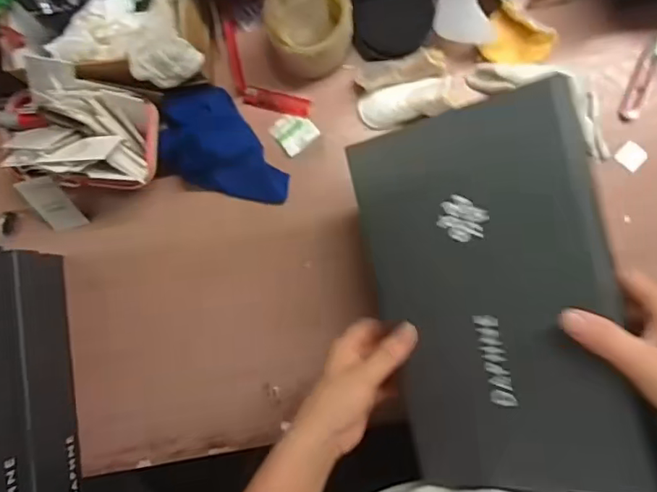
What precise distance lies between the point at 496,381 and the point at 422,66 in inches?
13.61

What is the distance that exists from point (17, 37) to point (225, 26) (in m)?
0.213

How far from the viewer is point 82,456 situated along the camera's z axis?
2.070 ft

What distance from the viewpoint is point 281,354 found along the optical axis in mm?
638

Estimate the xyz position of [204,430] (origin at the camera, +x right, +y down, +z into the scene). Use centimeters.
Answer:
(-14.4, 21.5, 64.3)

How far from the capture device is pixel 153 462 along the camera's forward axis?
25.08 inches

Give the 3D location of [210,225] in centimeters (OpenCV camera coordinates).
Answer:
(-13.8, -2.4, 64.7)

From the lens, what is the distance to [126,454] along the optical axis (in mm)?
638

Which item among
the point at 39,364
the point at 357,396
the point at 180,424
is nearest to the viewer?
the point at 357,396

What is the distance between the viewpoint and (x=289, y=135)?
0.638 metres

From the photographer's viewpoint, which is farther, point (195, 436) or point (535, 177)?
point (195, 436)

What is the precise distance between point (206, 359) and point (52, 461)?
18.7 centimetres

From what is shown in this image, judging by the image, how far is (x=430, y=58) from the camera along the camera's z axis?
1.961 ft

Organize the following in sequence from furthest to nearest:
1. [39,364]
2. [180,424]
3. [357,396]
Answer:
[180,424] > [39,364] > [357,396]

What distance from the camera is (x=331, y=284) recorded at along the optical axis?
2.097ft

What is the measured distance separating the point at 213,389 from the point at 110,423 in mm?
124

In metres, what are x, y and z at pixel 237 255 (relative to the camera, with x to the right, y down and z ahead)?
(-0.106, 0.011, 0.647)

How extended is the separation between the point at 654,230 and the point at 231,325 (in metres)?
0.486

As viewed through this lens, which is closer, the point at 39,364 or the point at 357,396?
the point at 357,396

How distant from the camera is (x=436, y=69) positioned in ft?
2.010

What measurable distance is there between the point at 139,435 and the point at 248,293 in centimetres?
20.7

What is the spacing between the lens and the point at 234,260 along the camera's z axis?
25.48 inches
